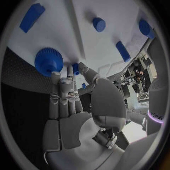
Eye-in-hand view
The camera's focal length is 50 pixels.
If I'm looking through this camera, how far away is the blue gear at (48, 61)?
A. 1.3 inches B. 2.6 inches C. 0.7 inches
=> B
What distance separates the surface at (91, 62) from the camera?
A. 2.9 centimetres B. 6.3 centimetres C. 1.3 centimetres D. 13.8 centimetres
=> D
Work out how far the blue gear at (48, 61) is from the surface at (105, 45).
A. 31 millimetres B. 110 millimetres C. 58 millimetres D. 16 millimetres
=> B
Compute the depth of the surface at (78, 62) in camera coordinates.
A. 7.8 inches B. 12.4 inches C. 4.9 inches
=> C
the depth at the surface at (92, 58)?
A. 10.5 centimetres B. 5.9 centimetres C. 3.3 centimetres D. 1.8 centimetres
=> A
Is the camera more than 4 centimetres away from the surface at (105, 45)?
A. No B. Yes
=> B
